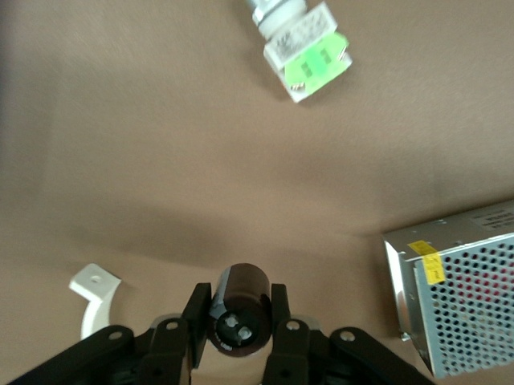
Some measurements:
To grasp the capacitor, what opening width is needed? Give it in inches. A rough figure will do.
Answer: 1 inch
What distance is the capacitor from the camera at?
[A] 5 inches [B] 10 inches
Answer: A
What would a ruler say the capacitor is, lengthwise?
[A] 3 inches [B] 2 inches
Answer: B
